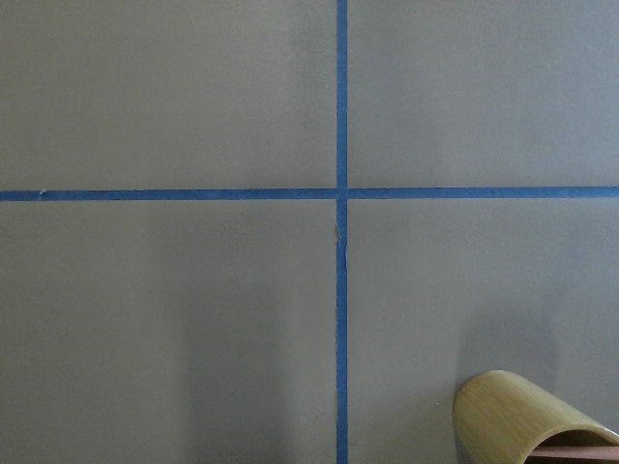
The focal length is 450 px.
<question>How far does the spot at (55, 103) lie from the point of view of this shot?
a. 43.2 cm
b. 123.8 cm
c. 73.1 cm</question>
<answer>a</answer>
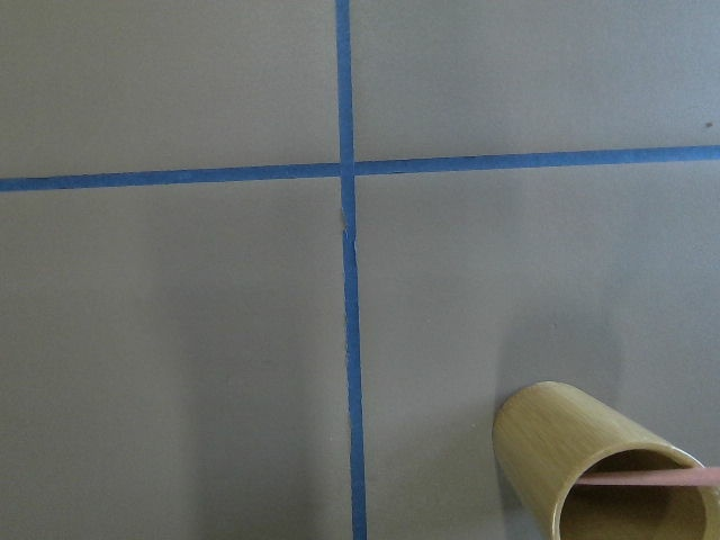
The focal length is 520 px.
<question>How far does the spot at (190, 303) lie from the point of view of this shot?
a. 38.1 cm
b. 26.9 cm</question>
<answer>a</answer>
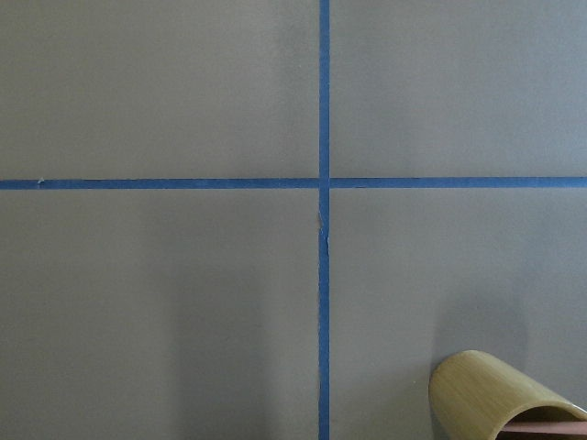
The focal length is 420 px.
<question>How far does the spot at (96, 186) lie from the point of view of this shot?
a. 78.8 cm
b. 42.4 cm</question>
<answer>b</answer>
